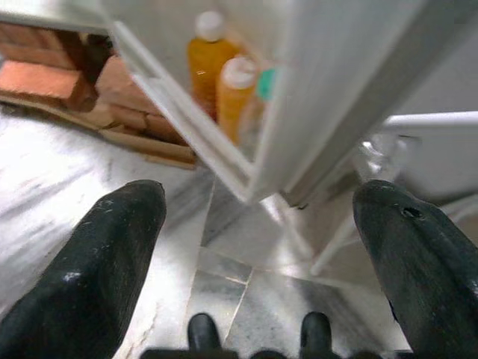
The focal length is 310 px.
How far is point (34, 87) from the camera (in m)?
0.817
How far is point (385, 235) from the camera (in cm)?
8.2
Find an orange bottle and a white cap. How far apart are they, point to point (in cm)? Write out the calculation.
Orange bottle: pixel (236, 84), depth ≈ 35.2 cm
White cap: pixel (210, 22), depth ≈ 34.0 cm
Gap across the image ≈ 7.2 cm
Depth gap = 35.2 − 34.0 = 1.2 cm
Distance = √(gap across the image² + depth gap²) = √(7.2² + 1.2²) = 7.3 cm
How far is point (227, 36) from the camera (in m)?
0.353
